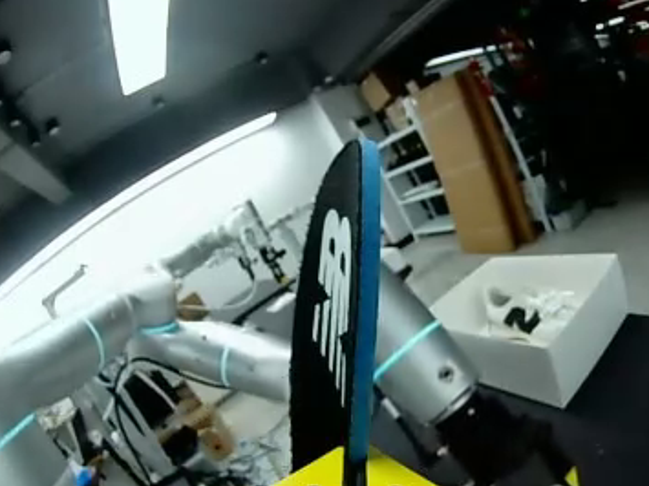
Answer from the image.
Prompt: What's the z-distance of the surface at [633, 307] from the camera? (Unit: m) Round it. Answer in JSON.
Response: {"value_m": 1.6}

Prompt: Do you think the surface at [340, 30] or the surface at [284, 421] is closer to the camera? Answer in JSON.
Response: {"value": "surface at [284, 421]"}

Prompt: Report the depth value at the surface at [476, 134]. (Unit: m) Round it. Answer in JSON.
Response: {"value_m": 3.2}

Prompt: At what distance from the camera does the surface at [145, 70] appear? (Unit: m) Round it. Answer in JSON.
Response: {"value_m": 2.0}

